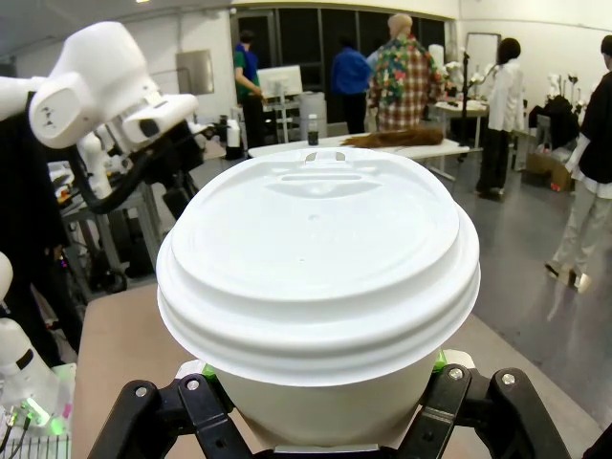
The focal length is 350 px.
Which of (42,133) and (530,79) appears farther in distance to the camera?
(530,79)

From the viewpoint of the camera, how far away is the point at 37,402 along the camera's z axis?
21.84 inches

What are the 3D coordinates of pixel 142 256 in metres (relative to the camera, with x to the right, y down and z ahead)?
(-1.162, 0.144, 2.291)

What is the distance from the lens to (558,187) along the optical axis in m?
3.530

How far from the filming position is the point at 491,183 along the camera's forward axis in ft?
10.932

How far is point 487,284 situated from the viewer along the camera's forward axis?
7.099ft

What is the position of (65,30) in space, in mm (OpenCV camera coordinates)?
(-3903, -3341, 3913)

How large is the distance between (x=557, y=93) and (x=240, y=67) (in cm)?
441.7

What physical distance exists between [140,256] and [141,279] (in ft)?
0.534

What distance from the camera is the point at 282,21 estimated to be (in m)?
5.553

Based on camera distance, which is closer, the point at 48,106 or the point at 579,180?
the point at 48,106

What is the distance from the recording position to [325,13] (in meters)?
5.730

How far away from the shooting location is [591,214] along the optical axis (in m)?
1.782

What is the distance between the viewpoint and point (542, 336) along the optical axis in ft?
5.469

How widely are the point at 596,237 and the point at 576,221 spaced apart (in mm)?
197

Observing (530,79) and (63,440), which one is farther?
(530,79)

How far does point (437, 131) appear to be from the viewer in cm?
197.4

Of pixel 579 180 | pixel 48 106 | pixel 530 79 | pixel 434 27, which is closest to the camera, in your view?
pixel 48 106

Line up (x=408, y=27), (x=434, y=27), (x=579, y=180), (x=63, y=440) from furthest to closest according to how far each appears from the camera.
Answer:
(x=434, y=27)
(x=408, y=27)
(x=579, y=180)
(x=63, y=440)

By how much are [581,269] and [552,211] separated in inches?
53.94

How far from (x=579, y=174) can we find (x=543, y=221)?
131.4 centimetres

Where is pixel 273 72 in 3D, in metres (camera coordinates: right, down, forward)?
(-0.473, -2.312, 4.529)

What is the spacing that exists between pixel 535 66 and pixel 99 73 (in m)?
6.122
